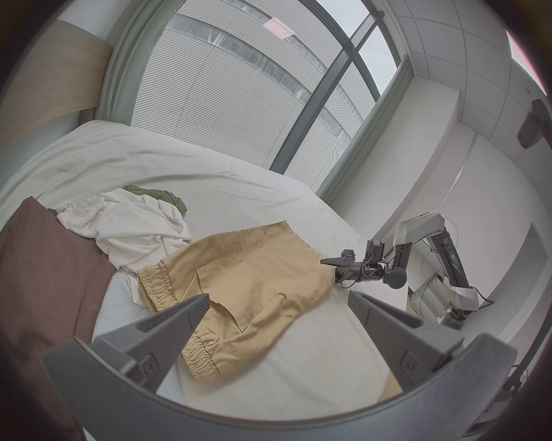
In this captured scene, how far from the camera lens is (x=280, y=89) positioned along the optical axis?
1021 millimetres

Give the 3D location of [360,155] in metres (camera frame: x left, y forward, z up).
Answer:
(-1.122, 1.696, 0.860)

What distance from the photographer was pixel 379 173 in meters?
1.66

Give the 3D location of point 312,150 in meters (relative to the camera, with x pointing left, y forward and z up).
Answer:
(-0.395, 1.491, 0.766)

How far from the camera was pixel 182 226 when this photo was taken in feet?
0.95

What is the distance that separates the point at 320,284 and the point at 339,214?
187.3 cm

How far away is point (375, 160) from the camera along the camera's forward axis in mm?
1693

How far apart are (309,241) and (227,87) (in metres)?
1.20

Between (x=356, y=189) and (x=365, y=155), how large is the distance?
477mm

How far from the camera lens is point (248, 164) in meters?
1.13

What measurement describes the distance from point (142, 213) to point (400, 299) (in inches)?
41.36

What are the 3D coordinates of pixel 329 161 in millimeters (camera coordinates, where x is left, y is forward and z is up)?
(-664, 1703, 733)

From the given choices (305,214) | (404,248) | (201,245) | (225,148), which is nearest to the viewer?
(201,245)

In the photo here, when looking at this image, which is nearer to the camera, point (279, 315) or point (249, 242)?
point (279, 315)

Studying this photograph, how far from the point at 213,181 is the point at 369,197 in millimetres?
1912

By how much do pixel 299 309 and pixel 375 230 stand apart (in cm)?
189.2

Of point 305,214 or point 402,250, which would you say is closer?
point 402,250

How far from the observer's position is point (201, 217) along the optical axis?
0.37 m

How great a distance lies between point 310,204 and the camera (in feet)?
3.42

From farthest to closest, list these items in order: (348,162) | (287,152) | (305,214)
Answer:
(348,162), (287,152), (305,214)

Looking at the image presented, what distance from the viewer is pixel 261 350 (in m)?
0.17

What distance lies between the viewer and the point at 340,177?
1803 mm

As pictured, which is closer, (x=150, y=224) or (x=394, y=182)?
(x=150, y=224)
